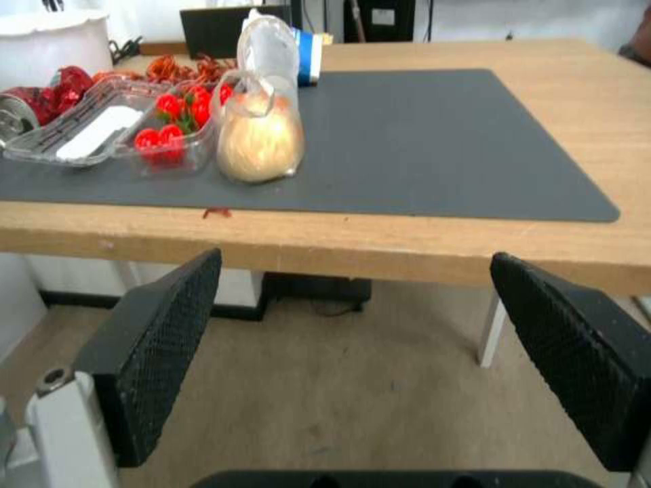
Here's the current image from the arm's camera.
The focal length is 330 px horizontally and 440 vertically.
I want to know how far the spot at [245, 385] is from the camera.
101cm
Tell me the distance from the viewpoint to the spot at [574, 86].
43cm
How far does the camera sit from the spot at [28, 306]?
120cm
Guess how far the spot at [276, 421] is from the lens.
93cm
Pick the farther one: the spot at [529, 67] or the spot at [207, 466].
the spot at [207, 466]
